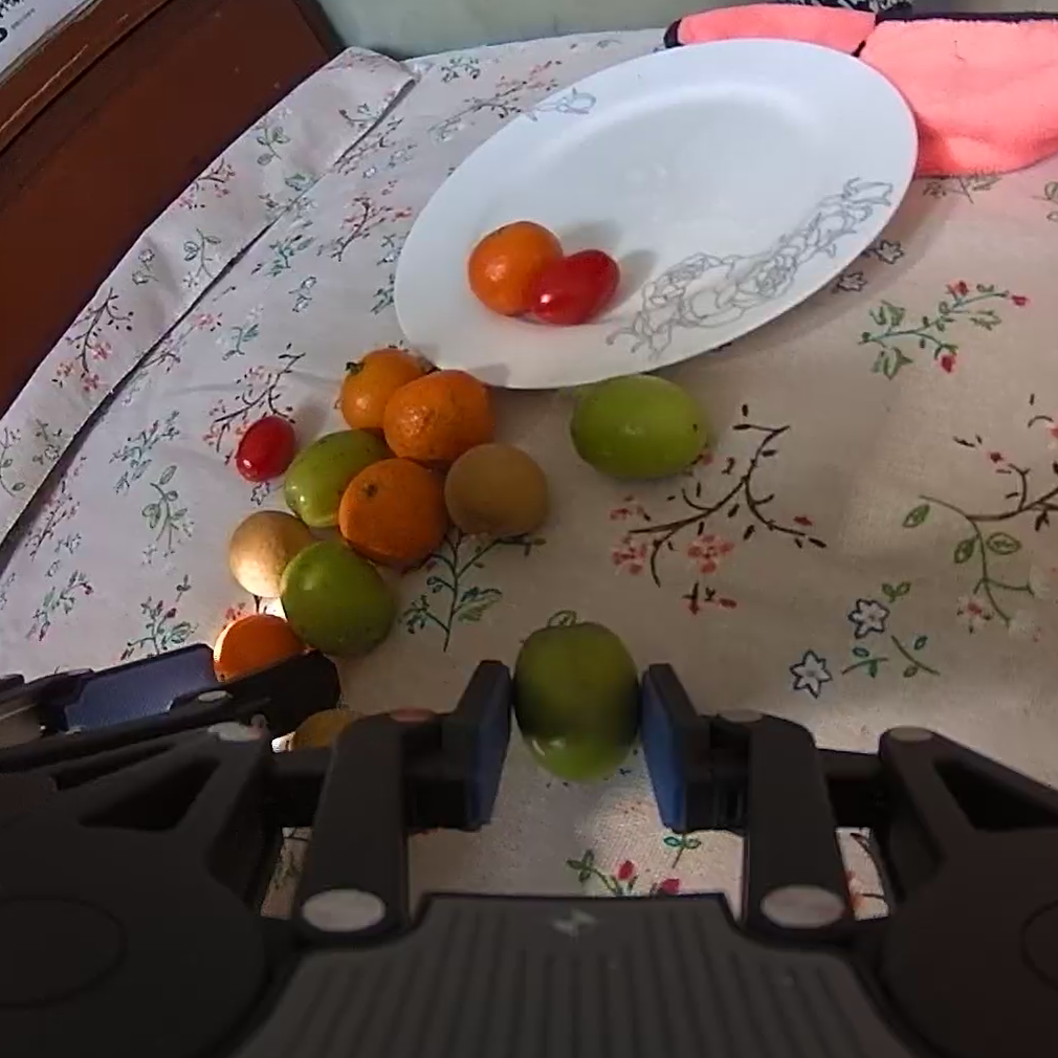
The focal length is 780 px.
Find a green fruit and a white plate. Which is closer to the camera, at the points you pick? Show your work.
Green fruit: at (632, 424), depth ≈ 20.0 cm
White plate: at (730, 169), depth ≈ 27.1 cm
Comparison: 20.0 < 27.1
Closer: green fruit
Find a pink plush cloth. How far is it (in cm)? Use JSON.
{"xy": [998, 93], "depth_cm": 21.3}
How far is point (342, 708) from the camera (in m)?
0.21
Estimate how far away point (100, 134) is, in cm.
36.7
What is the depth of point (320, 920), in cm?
5.5
